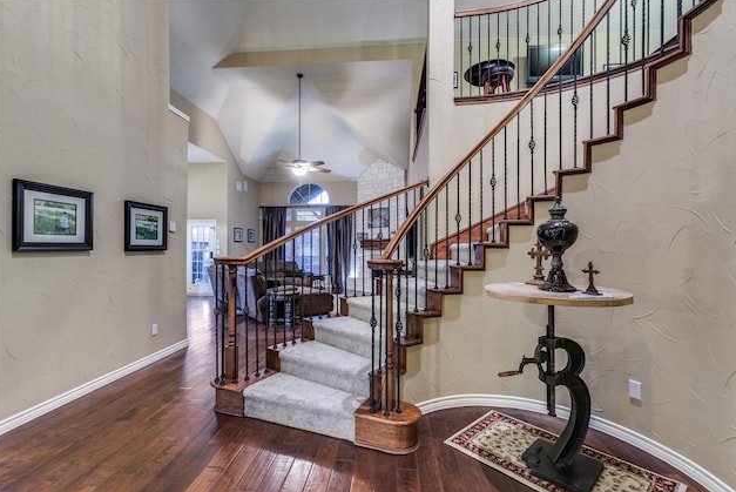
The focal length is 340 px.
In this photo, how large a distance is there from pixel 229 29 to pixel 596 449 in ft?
23.5

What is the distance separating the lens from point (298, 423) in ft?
7.77

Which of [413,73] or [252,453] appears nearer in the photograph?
[252,453]

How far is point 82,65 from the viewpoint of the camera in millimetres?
2879

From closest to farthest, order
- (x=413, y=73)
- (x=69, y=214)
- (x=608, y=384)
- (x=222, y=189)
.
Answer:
(x=608, y=384) → (x=69, y=214) → (x=413, y=73) → (x=222, y=189)

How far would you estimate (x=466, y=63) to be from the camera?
6.13 meters

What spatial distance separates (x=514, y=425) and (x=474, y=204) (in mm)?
2168

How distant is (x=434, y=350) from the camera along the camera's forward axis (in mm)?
2591

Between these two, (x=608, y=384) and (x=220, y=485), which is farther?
(x=608, y=384)

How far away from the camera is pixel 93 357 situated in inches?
117

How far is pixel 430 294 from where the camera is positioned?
8.63 ft

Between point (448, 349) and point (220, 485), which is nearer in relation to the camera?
point (220, 485)

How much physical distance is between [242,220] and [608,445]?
8495 mm

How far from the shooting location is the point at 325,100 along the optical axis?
732 centimetres

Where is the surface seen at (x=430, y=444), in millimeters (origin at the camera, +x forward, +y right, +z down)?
(2170, 394, 1253)

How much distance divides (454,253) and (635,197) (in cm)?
141

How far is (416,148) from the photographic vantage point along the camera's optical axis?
542 cm

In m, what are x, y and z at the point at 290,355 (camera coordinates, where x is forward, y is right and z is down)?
(2.80, -0.63, 0.89)

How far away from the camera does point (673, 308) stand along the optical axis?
1985 millimetres

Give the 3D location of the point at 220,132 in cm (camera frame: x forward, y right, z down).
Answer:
(777, -333, -256)

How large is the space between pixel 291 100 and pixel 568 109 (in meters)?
5.66

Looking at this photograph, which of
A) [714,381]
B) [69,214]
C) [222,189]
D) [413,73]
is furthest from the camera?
[222,189]

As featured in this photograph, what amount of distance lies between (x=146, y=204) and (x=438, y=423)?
3.44 m
